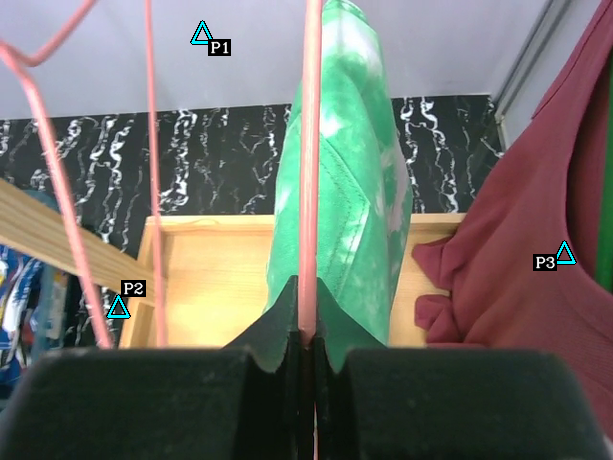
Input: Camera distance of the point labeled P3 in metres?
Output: roughly 0.245 m
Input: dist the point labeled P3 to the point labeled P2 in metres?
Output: roughly 0.616 m
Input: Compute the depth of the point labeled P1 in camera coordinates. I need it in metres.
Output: roughly 0.587 m
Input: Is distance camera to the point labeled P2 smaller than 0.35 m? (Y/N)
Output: N
